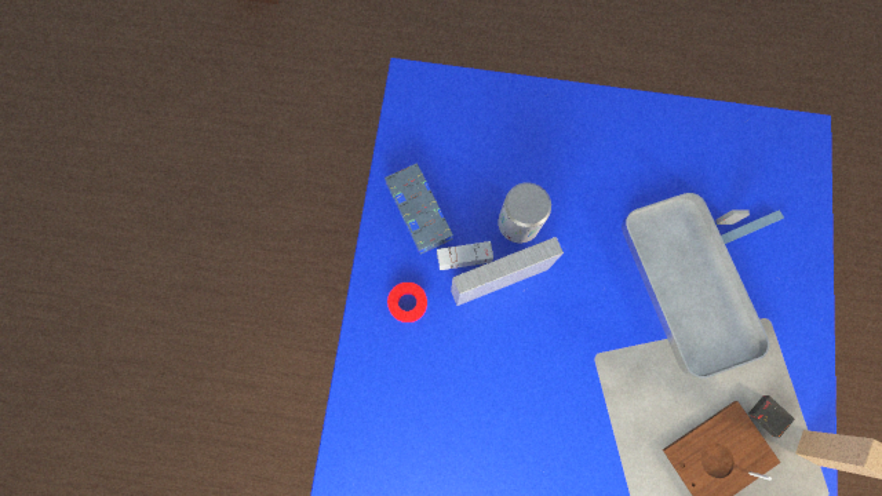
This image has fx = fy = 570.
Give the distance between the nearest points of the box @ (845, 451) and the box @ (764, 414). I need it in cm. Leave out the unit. 2.9
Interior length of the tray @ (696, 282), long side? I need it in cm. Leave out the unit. 29.1
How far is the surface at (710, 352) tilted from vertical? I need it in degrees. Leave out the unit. 90
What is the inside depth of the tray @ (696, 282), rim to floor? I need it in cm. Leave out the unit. 2.3
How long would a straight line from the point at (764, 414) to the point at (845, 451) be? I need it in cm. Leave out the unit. 11.7
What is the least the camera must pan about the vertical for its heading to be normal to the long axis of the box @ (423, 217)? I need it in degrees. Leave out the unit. 64
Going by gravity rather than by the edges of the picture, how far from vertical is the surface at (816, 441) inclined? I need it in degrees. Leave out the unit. 0
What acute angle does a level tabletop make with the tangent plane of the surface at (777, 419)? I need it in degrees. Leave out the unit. 0
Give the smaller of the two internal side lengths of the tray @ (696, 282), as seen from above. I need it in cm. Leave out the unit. 14.0
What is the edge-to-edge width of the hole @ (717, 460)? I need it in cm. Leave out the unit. 5.2
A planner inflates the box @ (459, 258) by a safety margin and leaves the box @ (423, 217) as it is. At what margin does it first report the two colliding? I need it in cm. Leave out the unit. 1.1
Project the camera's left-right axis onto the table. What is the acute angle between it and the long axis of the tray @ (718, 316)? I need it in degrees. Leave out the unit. 72
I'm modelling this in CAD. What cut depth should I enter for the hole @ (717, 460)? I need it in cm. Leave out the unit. 0.8
